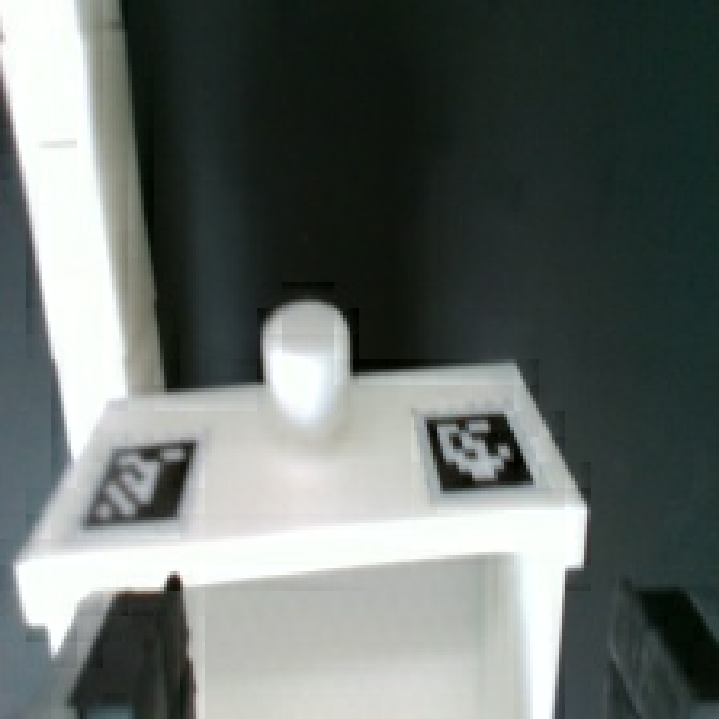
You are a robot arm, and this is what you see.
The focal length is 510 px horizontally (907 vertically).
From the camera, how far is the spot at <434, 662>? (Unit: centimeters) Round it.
About 16 cm.
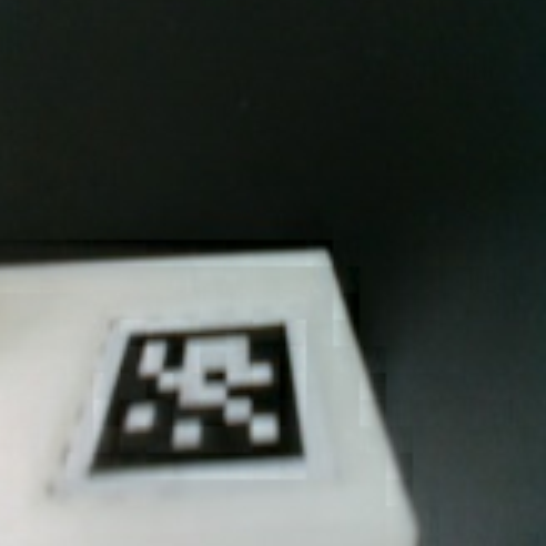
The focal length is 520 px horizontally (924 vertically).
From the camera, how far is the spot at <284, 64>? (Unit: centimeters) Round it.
About 9 cm.
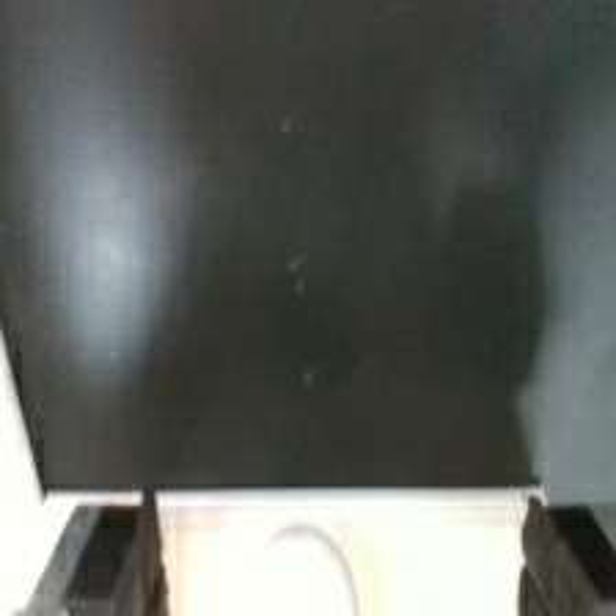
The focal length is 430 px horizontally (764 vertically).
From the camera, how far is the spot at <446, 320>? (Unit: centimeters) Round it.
About 9 cm.
